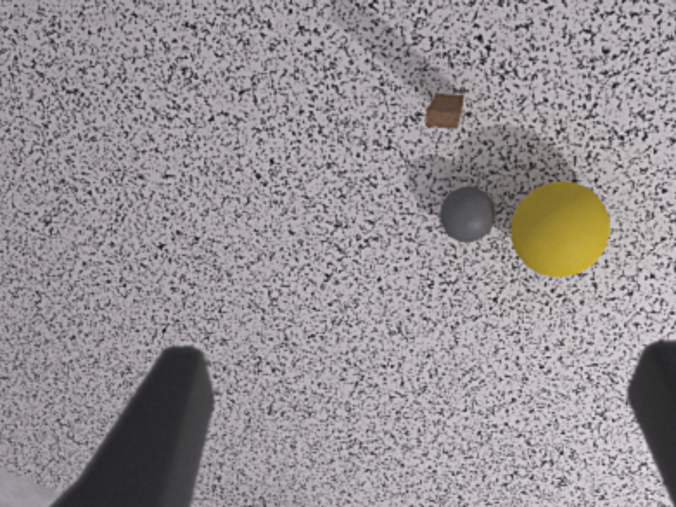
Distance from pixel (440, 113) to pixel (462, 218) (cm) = 8.4
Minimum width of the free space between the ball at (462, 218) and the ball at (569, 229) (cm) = 1.2
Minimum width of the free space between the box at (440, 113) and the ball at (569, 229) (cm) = 7.1
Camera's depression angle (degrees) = 65
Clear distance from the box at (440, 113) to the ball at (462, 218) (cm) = 5.1
